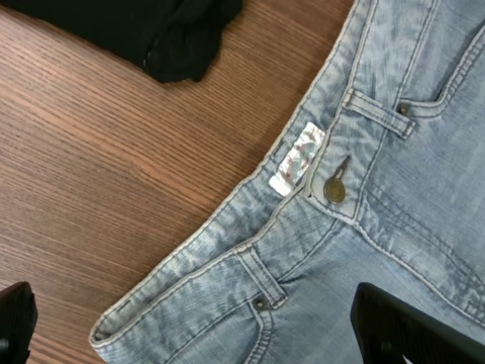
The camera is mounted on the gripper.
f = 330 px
offset from gripper axis to the black garment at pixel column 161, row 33: left by 18 mm; up by 67 mm
the black garment offset from the fingertips along pointing direction: 117 mm
jaw tip to the denim distance: 224 mm
